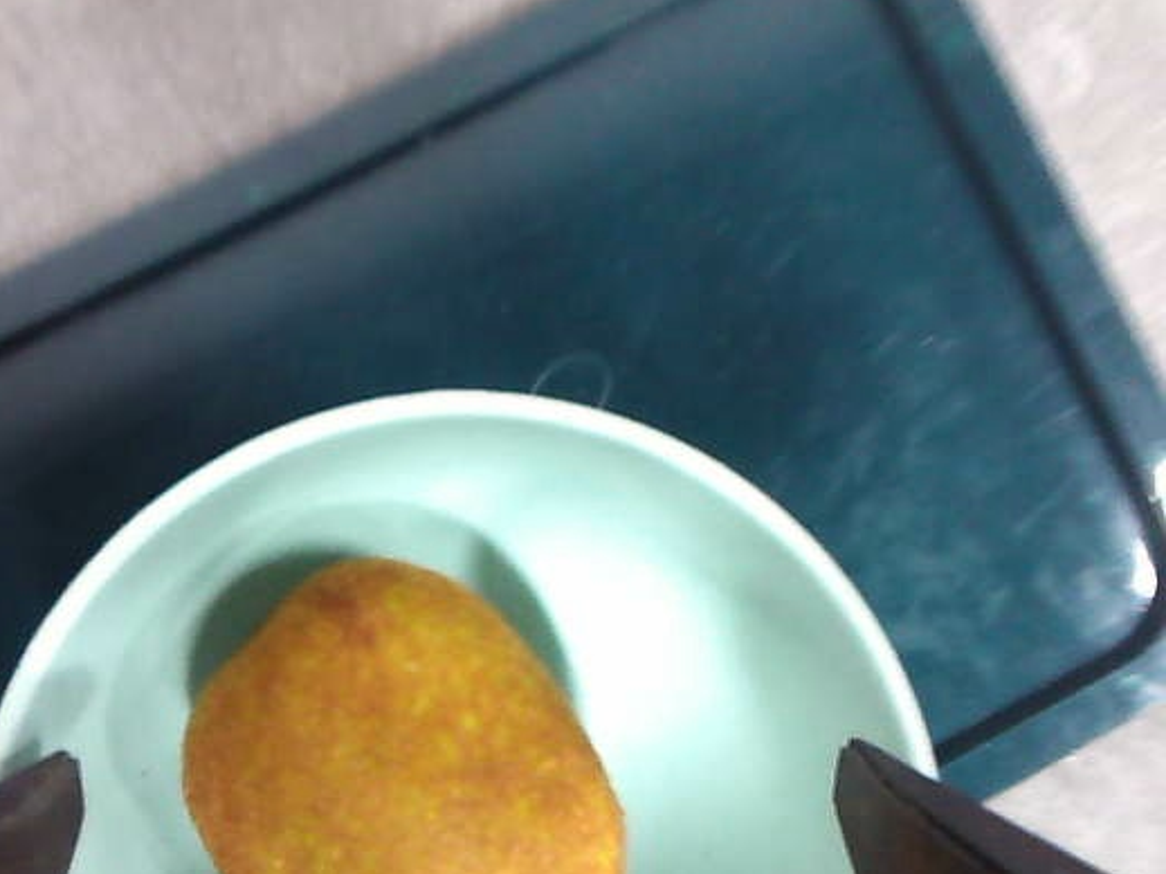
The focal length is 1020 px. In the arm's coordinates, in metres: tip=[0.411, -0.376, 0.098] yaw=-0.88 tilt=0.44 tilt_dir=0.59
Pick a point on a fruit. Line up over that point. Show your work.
Fruit: pixel (401, 803)
Spot straight below the gripper: (463, 749)
Gap right in the picture ~ -0.009 m
Gap up in the picture ~ -0.007 m
Picture right, in the arm's axes = (cos(yaw), sin(yaw)) = (cos(-0.88), sin(-0.88)) = (0.637, -0.771)
Picture up, in the arm's axes = (-sin(yaw), cos(yaw)) = (0.771, 0.637)
Move = gap right * picture right + gap up * picture up = -0.009 * (0.637, -0.771) + (-0.007) * (0.771, 0.637) = (-0.011, 0.002) m
New position = tip + move = (0.411, -0.376) + (-0.011, 0.002) = (0.400, -0.374) m
Distance to move = sqrt((-0.011)**2 + 0.002**2) = 0.011 m
Lined up to begin with (within 0.02 m)? 0.011 < 0.02, so yes
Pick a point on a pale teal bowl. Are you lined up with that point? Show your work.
Pale teal bowl: pixel (740, 666)
Spot straight below the gripper: (463, 749)
Gap right in the picture ~ 0.045 m
Gap up in the picture ~ 0.011 m
Picture right, in the arm's axes = (cos(yaw), sin(yaw)) = (cos(-0.88), sin(-0.88)) = (0.637, -0.771)
Picture up, in the arm's axes = (-sin(yaw), cos(yaw)) = (0.771, 0.637)
Move = gap right * picture right + gap up * picture up = 0.045 * (0.637, -0.771) + 0.011 * (0.771, 0.637) = (0.037, -0.028) m
New position = tip + move = (0.411, -0.376) + (0.037, -0.028) = (0.448, -0.404) m
Distance to move = sqrt(0.037**2 + (-0.028)**2) = 0.046 m
Lined up (within 0.02 m)? 0.046 >= 0.02, so no
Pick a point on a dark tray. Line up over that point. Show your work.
Dark tray: pixel (401, 279)
Spot straight below the gripper: (463, 749)
Gap right in the picture ~ -0.009 m
Gap up in the picture ~ 0.082 m
Picture right, in the arm's axes = (cos(yaw), sin(yaw)) = (cos(-0.88), sin(-0.88)) = (0.637, -0.771)
Picture up, in the arm's axes = (-sin(yaw), cos(yaw)) = (0.771, 0.637)
Move = gap right * picture right + gap up * picture up = -0.009 * (0.637, -0.771) + 0.082 * (0.771, 0.637) = (0.057, 0.059) m
New position = tip + move = (0.411, -0.376) + (0.057, 0.059) = (0.468, -0.317) m
Distance to move = sqrt(0.057**2 + 0.059**2) = 0.082 m
Lined up to begin with (within 0.02 m)? 0.082 >= 0.02, so no
